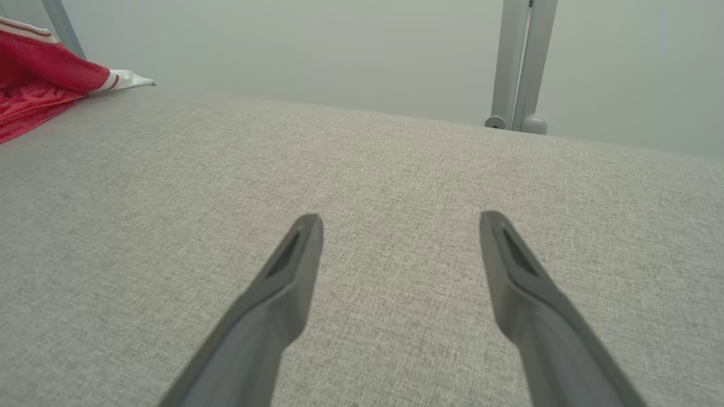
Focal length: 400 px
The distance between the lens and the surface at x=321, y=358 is 0.171 m.
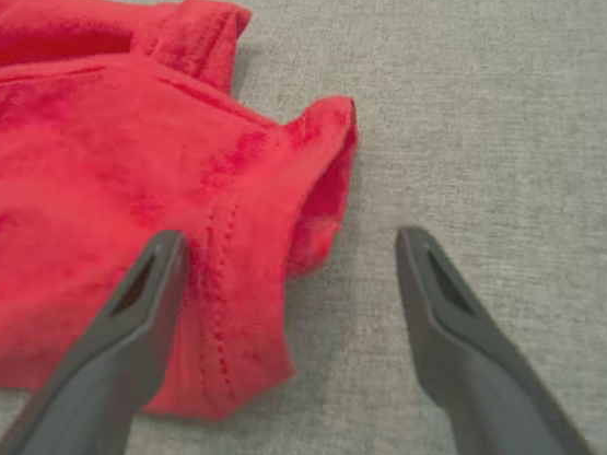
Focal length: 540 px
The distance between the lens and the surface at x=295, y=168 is 0.131 m.
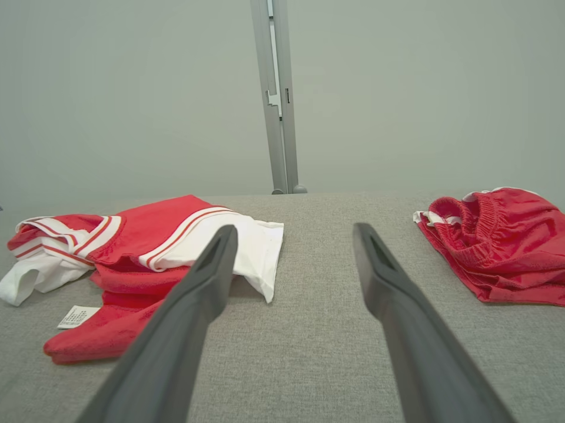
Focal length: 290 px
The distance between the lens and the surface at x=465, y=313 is 0.243 m.
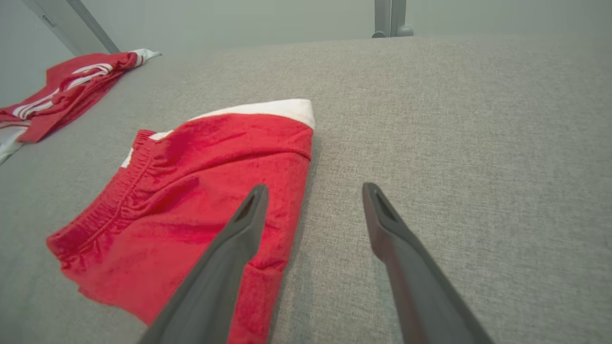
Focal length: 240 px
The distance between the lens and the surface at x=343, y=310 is 0.136 m.
